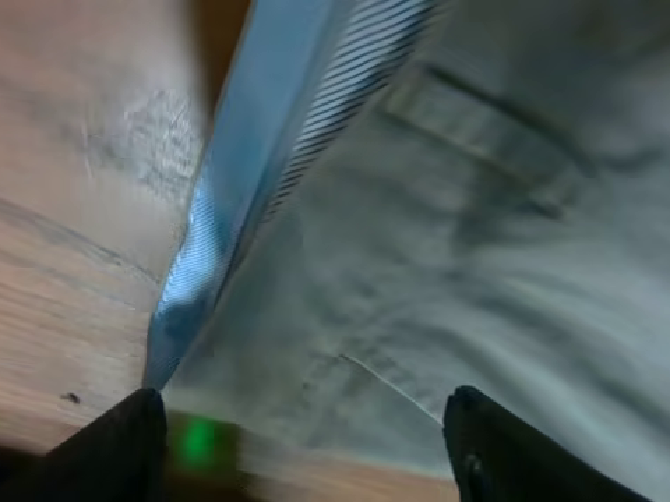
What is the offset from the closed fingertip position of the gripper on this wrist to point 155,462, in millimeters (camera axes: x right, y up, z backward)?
(-29, -9, 6)

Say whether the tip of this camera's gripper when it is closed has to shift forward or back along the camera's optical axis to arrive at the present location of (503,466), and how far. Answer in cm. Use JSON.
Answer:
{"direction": "back", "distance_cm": 2.2}

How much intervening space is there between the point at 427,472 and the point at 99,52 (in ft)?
0.653

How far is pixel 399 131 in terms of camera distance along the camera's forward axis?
0.113 meters

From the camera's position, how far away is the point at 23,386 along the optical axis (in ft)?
0.514

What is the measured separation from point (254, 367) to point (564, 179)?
0.112 m

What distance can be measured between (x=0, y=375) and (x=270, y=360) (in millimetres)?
97

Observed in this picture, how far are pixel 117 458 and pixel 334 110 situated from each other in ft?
0.275

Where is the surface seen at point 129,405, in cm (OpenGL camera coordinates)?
(-3.7, -2.8, -7.9)

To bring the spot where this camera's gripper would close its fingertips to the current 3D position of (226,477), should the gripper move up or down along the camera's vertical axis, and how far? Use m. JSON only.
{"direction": "down", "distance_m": 0.067}

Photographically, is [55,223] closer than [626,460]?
Yes

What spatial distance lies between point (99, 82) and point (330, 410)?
0.134m

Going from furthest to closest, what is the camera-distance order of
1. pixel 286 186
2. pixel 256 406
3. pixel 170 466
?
1. pixel 170 466
2. pixel 256 406
3. pixel 286 186

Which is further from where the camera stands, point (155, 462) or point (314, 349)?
point (314, 349)

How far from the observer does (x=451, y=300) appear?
0.473 feet

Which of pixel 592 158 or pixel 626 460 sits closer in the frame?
pixel 592 158

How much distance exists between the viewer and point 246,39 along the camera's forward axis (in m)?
0.097

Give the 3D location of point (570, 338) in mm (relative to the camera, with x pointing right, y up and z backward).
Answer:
(79, -29, -157)

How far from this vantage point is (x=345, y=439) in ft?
0.605

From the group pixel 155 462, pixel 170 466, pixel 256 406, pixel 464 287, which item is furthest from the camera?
pixel 170 466

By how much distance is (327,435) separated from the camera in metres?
0.183

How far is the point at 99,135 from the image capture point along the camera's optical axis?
10.6 centimetres

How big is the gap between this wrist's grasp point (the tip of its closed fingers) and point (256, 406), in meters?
0.081

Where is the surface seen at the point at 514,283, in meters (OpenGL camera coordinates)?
(0.054, -0.010, -0.141)

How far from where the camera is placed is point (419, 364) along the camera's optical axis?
0.524 feet

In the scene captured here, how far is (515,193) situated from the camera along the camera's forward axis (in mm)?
124
